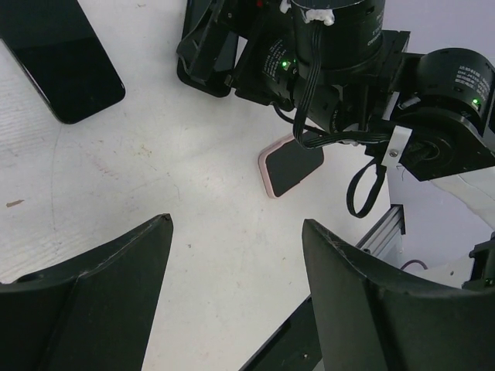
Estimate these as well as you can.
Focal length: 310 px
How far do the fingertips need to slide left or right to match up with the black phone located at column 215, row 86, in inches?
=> It's 1.4 inches to the left.
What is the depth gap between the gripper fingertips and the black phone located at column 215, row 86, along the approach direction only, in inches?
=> Something like 10.0 inches.
